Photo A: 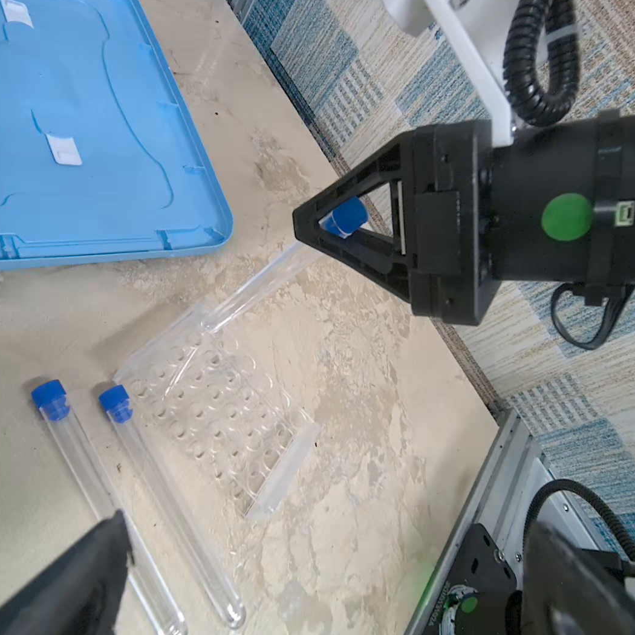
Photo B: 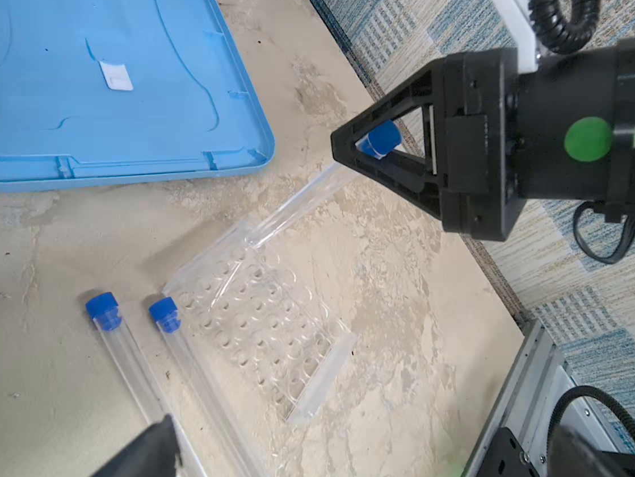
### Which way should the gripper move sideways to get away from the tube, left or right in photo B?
Right

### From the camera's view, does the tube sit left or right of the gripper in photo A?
Left

